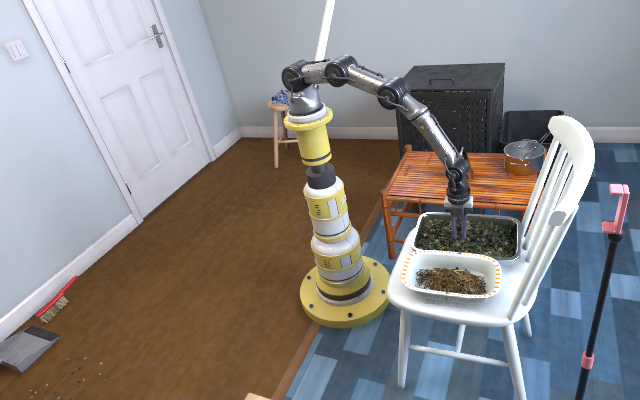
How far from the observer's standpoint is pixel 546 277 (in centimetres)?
184.4

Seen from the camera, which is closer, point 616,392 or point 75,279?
point 616,392

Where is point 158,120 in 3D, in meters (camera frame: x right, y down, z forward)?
(-1.115, -0.549, 2.984)

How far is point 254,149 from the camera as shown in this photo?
3.530 meters

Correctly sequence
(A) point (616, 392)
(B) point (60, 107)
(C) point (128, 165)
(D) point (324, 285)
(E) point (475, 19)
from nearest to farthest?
(A) point (616, 392), (D) point (324, 285), (B) point (60, 107), (E) point (475, 19), (C) point (128, 165)

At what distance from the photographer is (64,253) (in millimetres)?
2434

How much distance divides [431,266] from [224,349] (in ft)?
3.278

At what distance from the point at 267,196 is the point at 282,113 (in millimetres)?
706

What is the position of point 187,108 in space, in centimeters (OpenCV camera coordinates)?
(-98.4, -67.9, 320.8)

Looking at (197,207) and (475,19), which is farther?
(197,207)

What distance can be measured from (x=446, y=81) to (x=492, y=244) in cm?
117.2

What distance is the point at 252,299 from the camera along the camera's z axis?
2.073 m

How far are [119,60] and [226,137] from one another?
1.111 meters

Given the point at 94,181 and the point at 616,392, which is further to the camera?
the point at 94,181

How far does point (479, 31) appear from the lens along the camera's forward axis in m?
2.574

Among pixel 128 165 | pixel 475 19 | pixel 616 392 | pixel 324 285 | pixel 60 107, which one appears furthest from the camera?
pixel 128 165

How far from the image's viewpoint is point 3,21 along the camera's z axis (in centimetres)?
207.1

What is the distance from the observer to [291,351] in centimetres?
177.4

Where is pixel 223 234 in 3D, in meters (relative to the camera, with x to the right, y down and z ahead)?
(-0.577, 0.206, 2.583)

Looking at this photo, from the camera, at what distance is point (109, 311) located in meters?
2.197

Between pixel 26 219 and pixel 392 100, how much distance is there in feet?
6.671

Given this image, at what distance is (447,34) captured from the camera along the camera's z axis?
2655mm

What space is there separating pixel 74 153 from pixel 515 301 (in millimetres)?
2370
